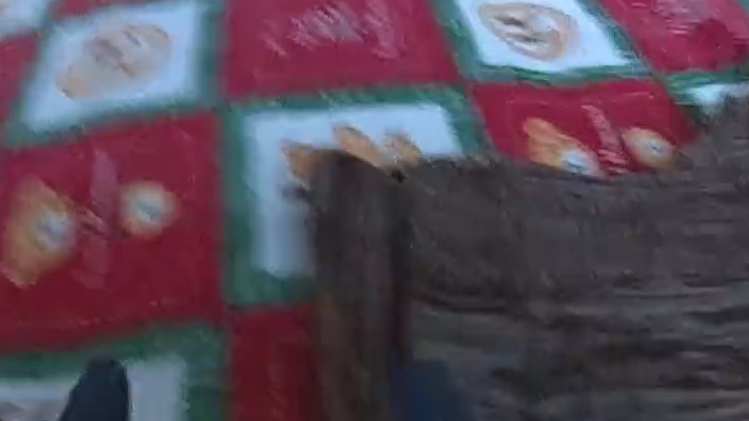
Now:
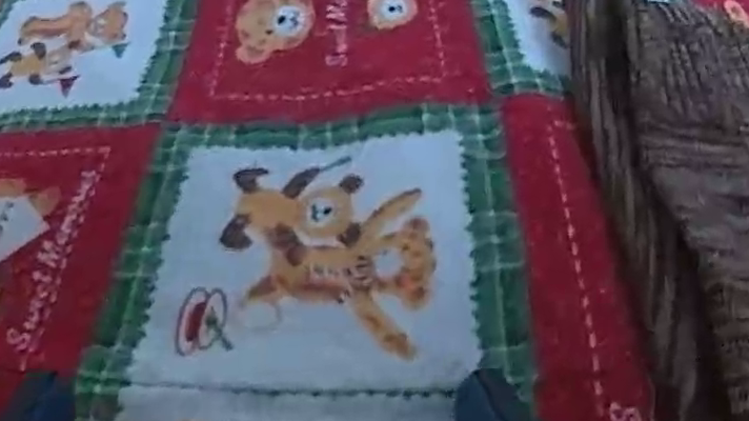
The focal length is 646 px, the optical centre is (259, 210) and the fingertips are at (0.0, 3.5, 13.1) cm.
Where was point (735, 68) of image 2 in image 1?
[529, 216]
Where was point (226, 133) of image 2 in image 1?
out of view
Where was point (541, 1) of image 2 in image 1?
[299, 179]
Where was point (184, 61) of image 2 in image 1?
out of view
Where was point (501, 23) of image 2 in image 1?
[247, 218]
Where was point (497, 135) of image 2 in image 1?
[223, 357]
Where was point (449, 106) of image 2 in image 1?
[183, 326]
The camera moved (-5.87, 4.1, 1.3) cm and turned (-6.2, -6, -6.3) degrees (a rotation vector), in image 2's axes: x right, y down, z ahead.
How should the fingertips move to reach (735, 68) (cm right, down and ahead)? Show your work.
Match in image 1: (529, 216)
Lens distortion: too large to triangulate
Depth by eye ≈ 15.2 cm
Right of the camera ≈ 14.4 cm
Down from the camera ≈ -4.3 cm
Offset = (right, down, depth) − fingertips = (14.4, -4.3, 15.2) − (0.0, 3.5, 13.1) = (14.4, -7.8, 2.1) cm
Would closing now pinch that exact spot? no
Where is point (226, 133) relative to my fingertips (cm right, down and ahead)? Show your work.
Match in image 1: out of view, so can't triangulate
Depth by eye ≈ 17.9 cm
Right of the camera = (x − centre x) × depth / focal length = (226 − 259) × 17.9 / 646 = -0.9 cm
Down from the camera = (y − centre y) × depth / focal length = (133 − 210) × 17.9 / 646 = -2.1 cm
Offset = (right, down, depth) − fingertips = (-0.9, -2.1, 17.9) − (0.0, 3.5, 13.1) = (-0.9, -5.6, 4.8) cm
Would closing now pinch that exact spot? no
